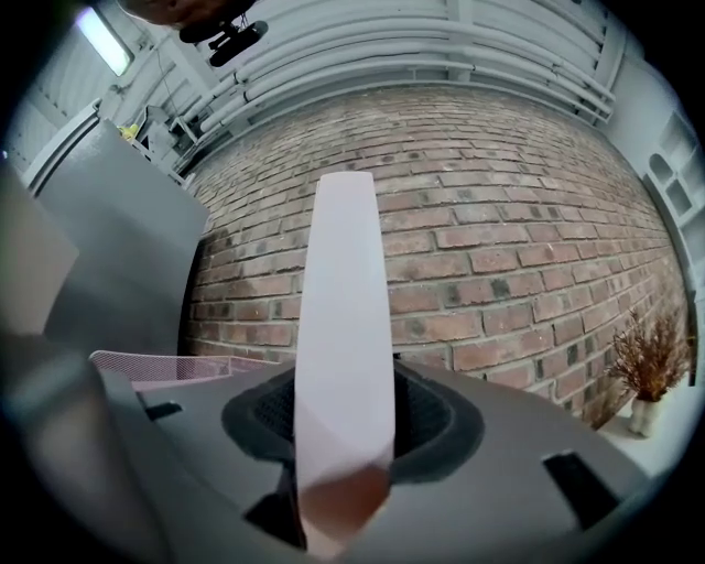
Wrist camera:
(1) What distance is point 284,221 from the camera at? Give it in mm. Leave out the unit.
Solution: 435
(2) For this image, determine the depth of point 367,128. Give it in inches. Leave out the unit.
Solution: 20.2
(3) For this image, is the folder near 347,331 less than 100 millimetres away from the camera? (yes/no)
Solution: Yes.
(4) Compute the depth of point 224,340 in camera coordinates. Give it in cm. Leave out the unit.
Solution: 36.6
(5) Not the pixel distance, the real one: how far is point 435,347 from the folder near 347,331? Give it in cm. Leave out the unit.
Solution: 25.3
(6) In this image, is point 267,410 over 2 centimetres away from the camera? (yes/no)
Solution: Yes.
